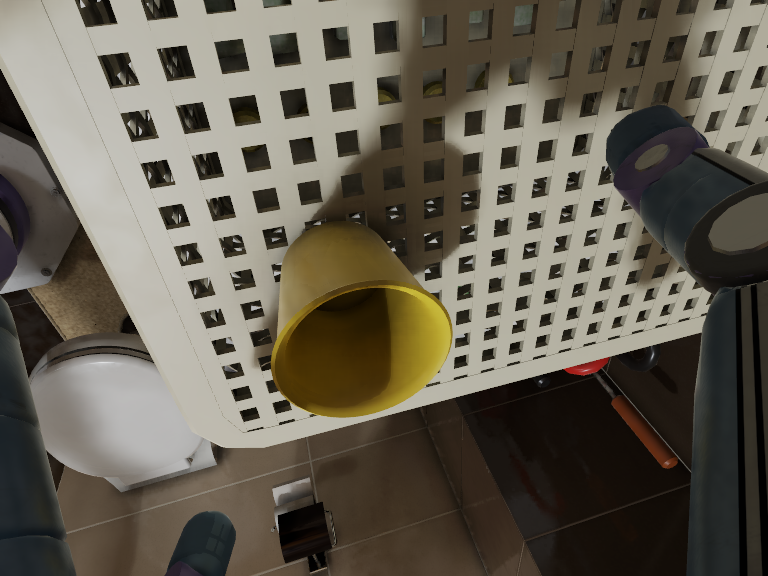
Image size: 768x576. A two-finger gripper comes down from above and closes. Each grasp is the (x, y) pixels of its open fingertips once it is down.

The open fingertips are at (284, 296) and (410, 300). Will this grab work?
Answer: No

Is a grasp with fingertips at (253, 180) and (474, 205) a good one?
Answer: No

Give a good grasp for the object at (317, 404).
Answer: [[245, 342], [449, 272]]

